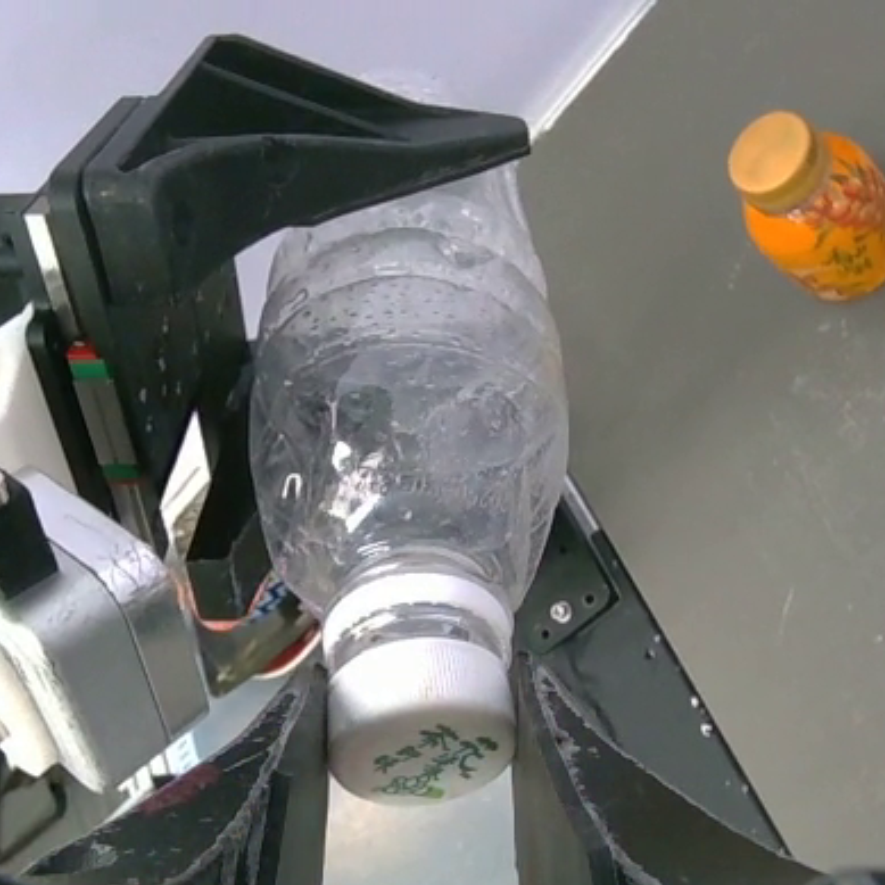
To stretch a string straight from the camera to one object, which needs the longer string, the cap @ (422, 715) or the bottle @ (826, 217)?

the bottle

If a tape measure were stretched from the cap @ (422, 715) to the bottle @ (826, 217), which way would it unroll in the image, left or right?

right

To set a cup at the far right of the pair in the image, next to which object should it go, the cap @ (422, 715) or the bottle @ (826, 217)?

the bottle

